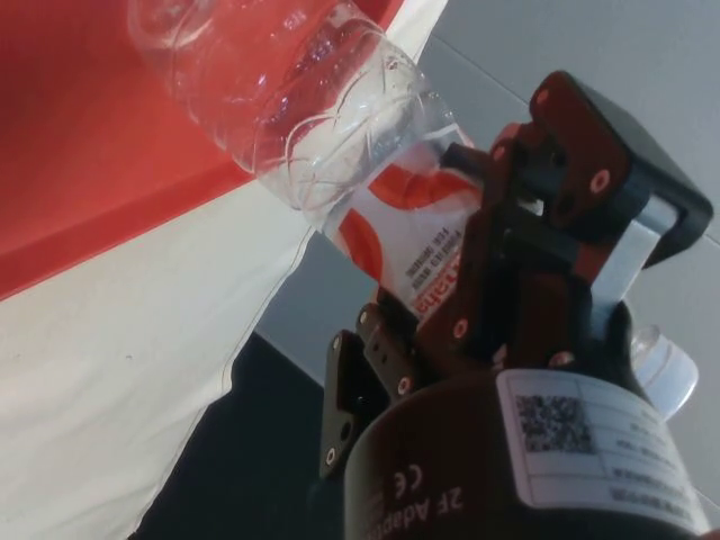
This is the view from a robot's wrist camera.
<question>Which of these two is further from the camera: pixel (114,140), pixel (149,350)? Format: JSON</question>
<answer>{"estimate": "pixel (149,350)"}</answer>
<question>Could you estimate how far pixel (299,349) is from the camera in m? Roughly is fine. Format: JSON</question>
<answer>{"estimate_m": 1.22}</answer>
<question>Range to pixel (650,233) in m? Roughly is fine. Format: JSON</question>
<answer>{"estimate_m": 0.14}</answer>
<question>the depth at pixel (435,458) in m? Roughly is fine. Format: JSON</question>
<answer>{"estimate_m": 0.11}</answer>
<question>How far is pixel (203,435) from me, looking through this camera in m? Roughly is fine. Format: JSON</question>
<answer>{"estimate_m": 1.08}</answer>
<question>how far is pixel (650,233) from pixel (114,140) in real life
I need it in m. Roughly is fine. Format: JSON</question>
<answer>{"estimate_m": 0.24}</answer>
